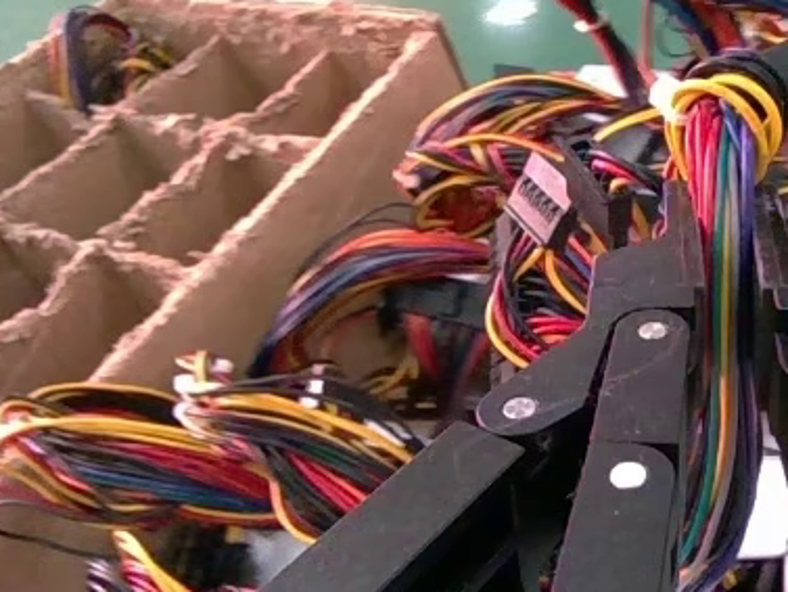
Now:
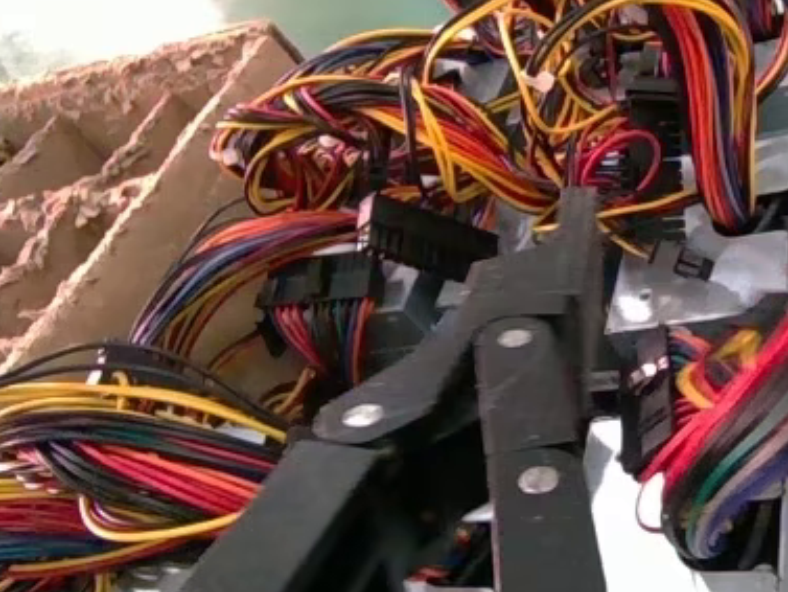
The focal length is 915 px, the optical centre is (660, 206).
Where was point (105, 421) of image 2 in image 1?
[315, 442]
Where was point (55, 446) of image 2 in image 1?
[272, 451]
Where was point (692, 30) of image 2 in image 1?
out of view
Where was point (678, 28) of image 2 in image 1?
out of view
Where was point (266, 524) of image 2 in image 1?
on the gripper
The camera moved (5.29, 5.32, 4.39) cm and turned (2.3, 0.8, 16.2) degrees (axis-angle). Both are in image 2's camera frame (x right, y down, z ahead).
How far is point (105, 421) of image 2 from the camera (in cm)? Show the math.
Match in image 1: (315, 442)
Lens distortion: small
Corrected for the turn = (315, 442) rotated by (-2.3, -0.8, -16.2) degrees = (382, 573)
Disparity in x = 382 - 105 = 277 px
Pixels from centre = 382 - 660 = -278 px
Depth = (focal length * move right - pixels from centre * move ahead) / disparity = (915 * 5.29 - (-278) * 4.39) / 277 = (4840.35 - (-1220.42)) / 277 = 6060.77 / 277 = 21.9 cm
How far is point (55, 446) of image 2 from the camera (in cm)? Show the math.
Match in image 1: (272, 451)
Lens distortion: too large to triangulate
Depth by eye ≈ 21.0 cm
